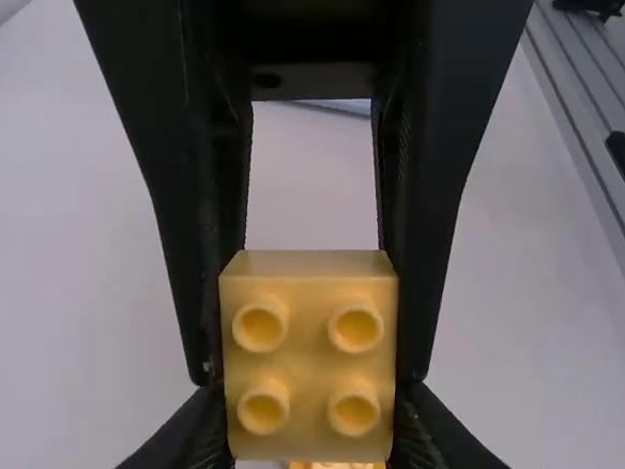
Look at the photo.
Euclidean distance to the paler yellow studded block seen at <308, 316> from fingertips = 3.1 cm
